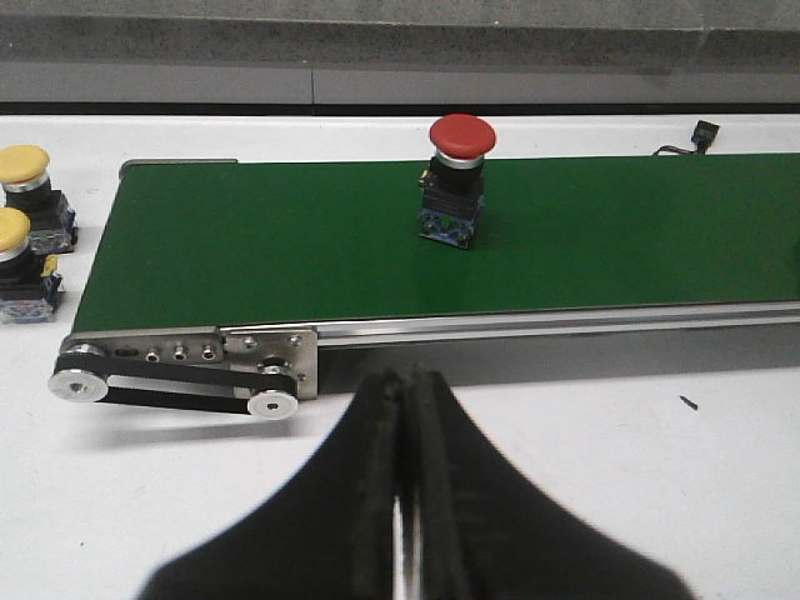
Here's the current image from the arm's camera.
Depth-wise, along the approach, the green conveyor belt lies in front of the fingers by 0.27 m.
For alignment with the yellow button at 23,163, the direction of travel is left.
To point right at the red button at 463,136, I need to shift 0.04 m right and 0.02 m up.
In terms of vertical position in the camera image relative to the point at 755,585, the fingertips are further up.
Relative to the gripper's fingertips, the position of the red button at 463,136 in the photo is higher.
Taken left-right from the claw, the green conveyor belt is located 0.11 m left.
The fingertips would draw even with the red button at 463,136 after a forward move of 0.26 m.
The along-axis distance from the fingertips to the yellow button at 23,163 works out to 0.32 m.
